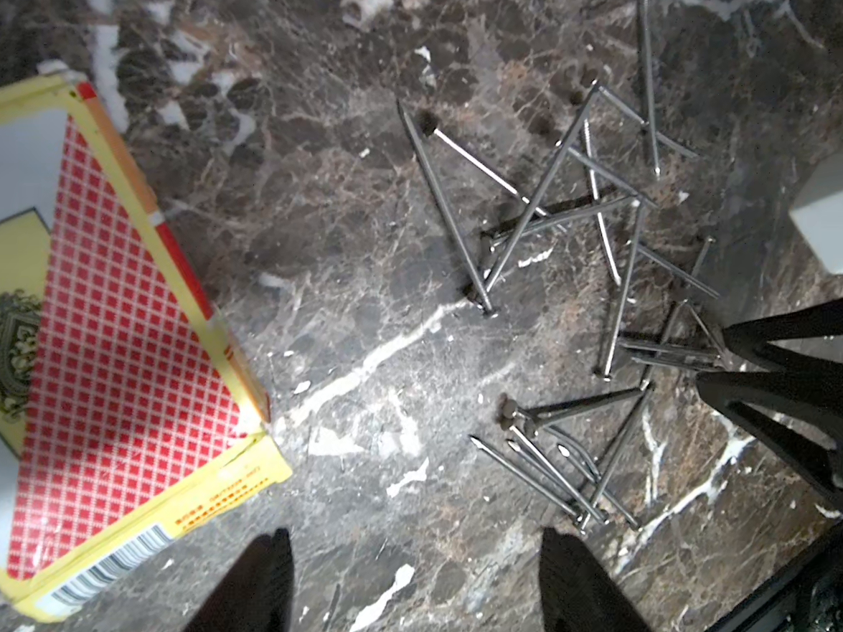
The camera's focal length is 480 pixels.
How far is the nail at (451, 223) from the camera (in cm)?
15.5
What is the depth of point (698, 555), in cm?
28.1
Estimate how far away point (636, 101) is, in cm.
19.9
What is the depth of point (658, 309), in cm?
22.7
